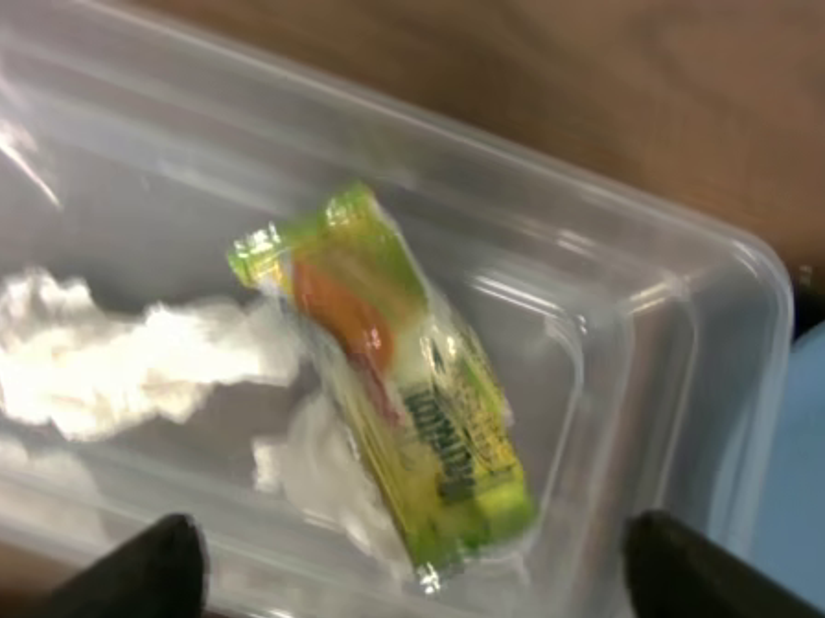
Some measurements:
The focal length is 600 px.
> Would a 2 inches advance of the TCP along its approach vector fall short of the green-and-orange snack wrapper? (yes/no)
Yes.
